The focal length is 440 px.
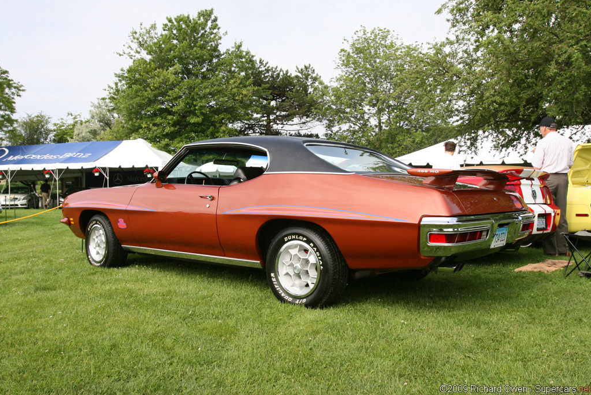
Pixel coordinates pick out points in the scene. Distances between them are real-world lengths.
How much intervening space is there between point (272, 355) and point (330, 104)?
26032 millimetres

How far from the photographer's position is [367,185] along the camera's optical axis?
10.6 ft

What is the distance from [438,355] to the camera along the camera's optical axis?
2.58 meters

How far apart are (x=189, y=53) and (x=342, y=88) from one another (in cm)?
1014

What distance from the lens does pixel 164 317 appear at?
3269mm

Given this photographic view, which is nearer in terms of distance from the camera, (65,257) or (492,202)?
(492,202)

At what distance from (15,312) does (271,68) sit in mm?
32658

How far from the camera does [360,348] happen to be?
2688 millimetres

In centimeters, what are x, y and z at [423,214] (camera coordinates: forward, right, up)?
(291, 84, -11)

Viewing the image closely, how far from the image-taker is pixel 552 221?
537cm

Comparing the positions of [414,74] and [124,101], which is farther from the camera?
[124,101]

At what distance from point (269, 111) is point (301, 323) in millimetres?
31192

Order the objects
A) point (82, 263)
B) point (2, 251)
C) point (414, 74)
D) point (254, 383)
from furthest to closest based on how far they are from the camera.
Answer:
point (414, 74)
point (2, 251)
point (82, 263)
point (254, 383)

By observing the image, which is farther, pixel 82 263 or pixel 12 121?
pixel 12 121

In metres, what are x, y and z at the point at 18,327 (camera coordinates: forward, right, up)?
(3.04, -1.90, -0.89)

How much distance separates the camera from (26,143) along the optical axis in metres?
47.7

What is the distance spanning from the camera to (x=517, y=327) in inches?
118

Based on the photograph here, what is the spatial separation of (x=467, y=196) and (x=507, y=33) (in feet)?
42.2

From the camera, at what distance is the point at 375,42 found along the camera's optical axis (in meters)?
27.9

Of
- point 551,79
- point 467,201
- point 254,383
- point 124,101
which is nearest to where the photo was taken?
point 254,383

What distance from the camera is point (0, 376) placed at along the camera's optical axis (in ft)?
7.59

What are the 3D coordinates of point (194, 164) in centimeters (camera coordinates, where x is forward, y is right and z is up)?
(478, -110, 35)

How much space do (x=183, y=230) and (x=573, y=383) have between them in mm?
3250
